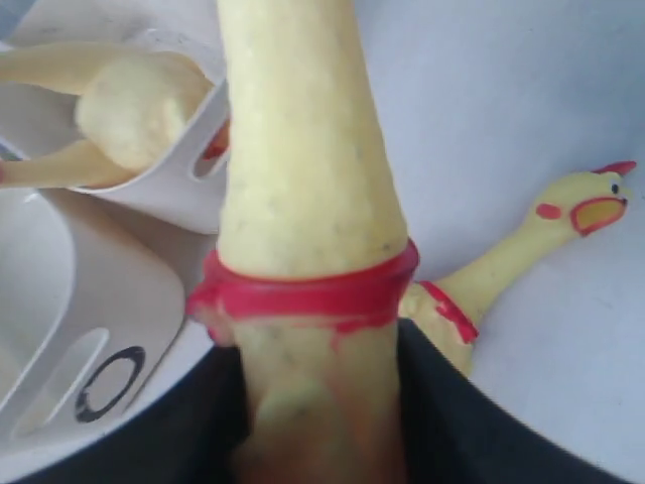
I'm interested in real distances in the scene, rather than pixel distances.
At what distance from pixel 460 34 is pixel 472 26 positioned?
11 mm

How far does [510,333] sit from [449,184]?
11.5 centimetres

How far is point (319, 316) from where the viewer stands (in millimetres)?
80

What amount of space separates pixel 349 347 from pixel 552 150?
1.102ft

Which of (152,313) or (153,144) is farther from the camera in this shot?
(152,313)

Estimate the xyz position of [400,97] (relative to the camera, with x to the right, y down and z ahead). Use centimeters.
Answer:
(6.5, -10.0, 40.9)

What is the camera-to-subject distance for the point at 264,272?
0.082m

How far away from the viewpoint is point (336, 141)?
82 mm

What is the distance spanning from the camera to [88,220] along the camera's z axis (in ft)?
1.051

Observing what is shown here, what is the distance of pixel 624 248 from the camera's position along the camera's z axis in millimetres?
336

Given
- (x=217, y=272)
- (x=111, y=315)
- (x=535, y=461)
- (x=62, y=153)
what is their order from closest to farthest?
(x=535, y=461) < (x=217, y=272) < (x=62, y=153) < (x=111, y=315)

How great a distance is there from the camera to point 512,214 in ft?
1.185

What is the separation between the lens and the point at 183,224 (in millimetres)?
385

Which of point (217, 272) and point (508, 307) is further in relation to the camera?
point (508, 307)

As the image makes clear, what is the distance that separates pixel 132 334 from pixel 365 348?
12.47 inches

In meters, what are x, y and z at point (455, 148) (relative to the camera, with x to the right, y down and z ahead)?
(0.103, -0.055, 0.385)

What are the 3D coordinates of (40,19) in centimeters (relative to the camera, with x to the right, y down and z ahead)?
(-24.1, -17.2, 43.1)

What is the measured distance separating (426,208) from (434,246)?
30 millimetres

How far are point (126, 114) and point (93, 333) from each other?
14.5cm

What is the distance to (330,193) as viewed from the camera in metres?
0.082

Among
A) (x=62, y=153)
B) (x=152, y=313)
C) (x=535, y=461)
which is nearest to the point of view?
(x=535, y=461)

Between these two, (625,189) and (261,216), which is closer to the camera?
(261,216)

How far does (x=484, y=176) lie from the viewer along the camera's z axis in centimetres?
37.4
